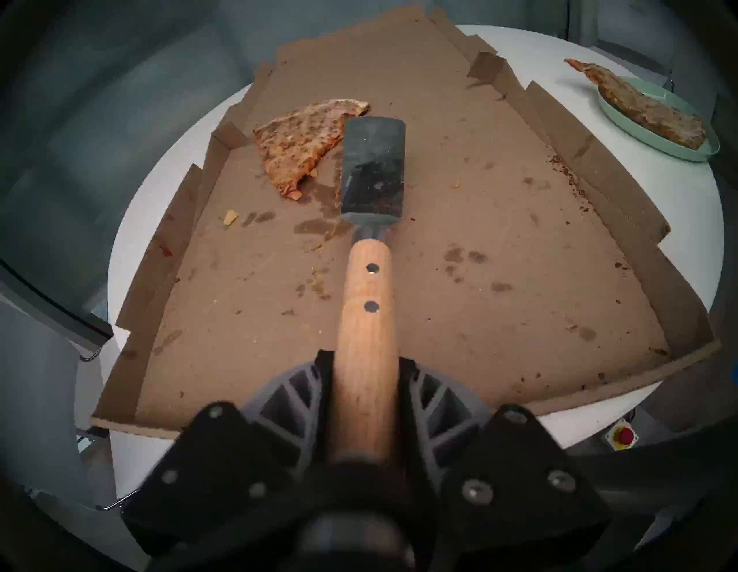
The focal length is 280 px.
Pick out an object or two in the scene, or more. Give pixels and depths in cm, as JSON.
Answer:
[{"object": "spatula", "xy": [374, 168], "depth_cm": 22.1}]

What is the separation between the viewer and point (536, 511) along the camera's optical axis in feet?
0.142

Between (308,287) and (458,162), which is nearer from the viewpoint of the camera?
(308,287)

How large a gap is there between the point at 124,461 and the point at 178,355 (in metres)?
0.527

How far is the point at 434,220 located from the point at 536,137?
0.161 meters

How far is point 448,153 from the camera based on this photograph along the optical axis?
288mm

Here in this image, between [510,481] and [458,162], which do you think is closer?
[510,481]

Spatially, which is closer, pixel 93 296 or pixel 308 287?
pixel 308 287

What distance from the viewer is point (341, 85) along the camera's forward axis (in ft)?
1.516

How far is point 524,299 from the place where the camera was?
18.6cm

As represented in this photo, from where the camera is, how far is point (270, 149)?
361mm

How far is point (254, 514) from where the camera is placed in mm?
44

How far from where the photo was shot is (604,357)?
153mm

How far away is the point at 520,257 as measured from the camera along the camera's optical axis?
0.204 metres

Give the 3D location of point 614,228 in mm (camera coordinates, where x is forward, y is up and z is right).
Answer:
(192, 44, 194)

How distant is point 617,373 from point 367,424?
0.163 m

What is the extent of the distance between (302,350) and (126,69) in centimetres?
82.4

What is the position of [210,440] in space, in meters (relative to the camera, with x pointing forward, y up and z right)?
(0.062, -0.038, -0.038)
